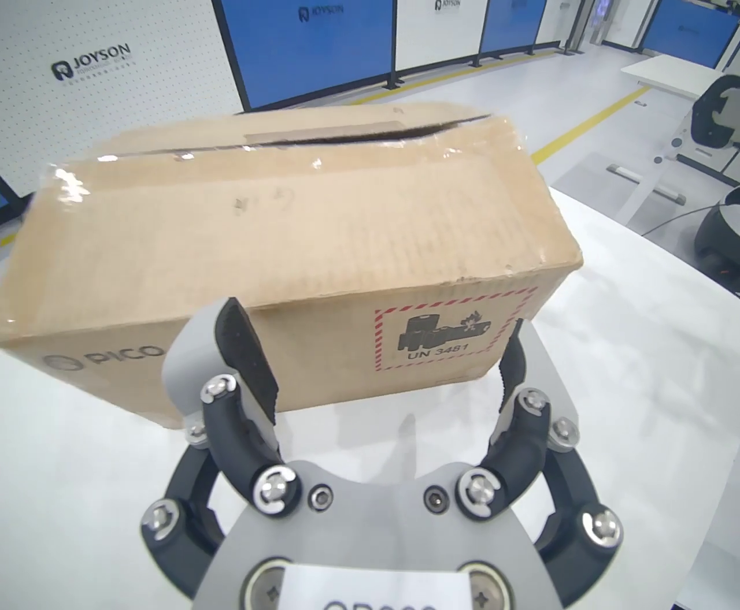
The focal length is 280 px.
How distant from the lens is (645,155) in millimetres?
1855

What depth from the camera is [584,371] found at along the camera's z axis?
276 mm

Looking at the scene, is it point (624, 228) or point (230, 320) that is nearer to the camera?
point (230, 320)

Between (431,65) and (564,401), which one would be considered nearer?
(564,401)

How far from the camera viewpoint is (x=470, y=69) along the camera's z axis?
9.691ft

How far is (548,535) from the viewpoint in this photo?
2.64 inches

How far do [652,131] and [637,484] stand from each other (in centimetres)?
332.6

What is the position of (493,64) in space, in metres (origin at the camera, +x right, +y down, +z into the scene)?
(1.363, -2.837, 3.088)

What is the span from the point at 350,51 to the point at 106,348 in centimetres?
287.6

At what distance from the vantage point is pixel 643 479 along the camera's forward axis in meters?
0.21

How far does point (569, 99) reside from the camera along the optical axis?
8.132 feet

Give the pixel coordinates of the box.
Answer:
(302, 231)

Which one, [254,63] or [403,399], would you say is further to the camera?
[254,63]

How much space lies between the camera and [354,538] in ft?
0.19

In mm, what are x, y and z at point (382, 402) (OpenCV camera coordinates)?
(5, 93, 259)

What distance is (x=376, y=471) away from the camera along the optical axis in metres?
0.23

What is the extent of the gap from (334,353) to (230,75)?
7.808 ft

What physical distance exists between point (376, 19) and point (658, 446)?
3.06 m
